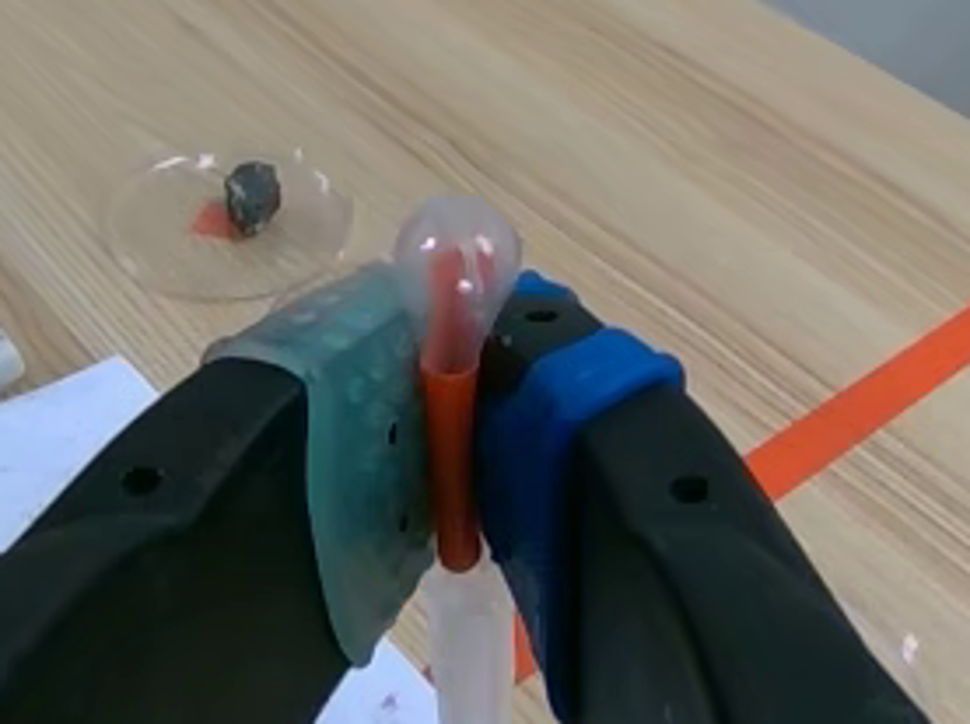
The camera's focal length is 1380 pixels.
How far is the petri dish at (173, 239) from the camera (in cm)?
50.8
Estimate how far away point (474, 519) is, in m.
0.123
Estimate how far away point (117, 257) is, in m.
0.493
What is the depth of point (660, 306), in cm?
51.1
